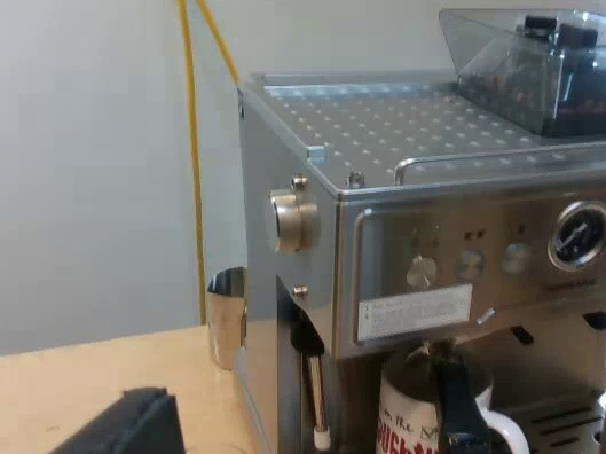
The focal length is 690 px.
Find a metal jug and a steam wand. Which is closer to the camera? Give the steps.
Metal jug: pixel (227, 315), depth ≈ 70.6 cm
Steam wand: pixel (317, 393), depth ≈ 50.6 cm
Depths: 50.6 < 70.6
Closer to the camera: steam wand
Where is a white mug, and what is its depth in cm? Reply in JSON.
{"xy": [403, 436], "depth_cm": 48.8}
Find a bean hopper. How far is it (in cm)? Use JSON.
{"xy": [573, 70], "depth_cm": 42.1}
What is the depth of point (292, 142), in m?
0.405
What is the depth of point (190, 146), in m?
1.022
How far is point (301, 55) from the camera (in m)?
1.032
